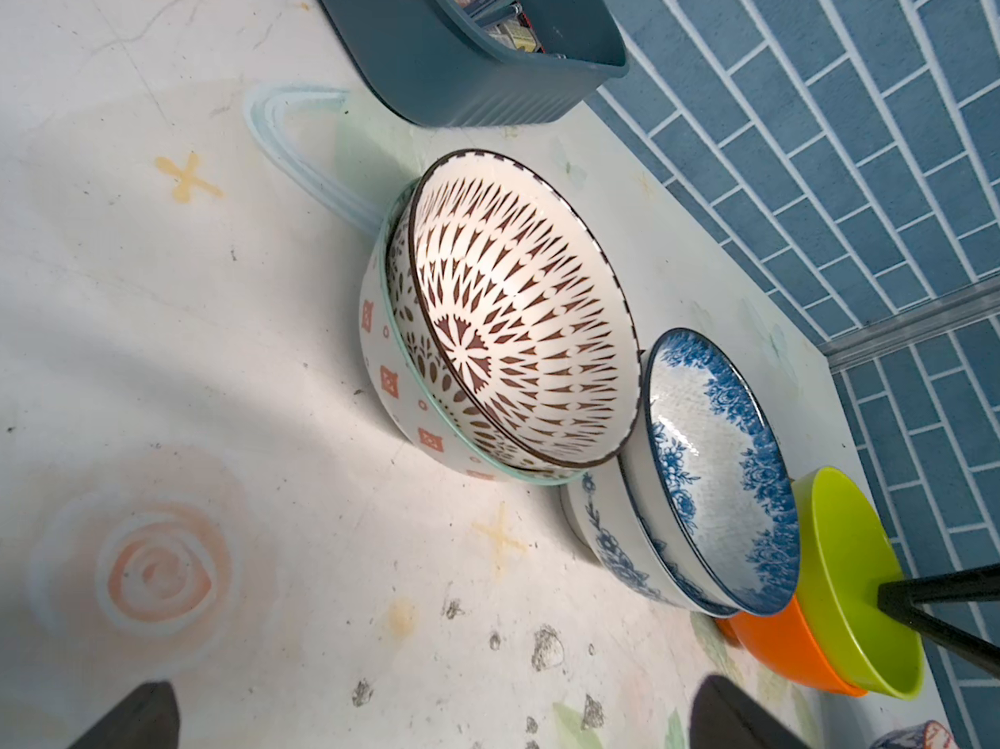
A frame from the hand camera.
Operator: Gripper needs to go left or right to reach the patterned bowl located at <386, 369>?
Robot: left
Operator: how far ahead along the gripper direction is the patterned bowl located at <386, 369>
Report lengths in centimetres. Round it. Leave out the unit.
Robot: 10
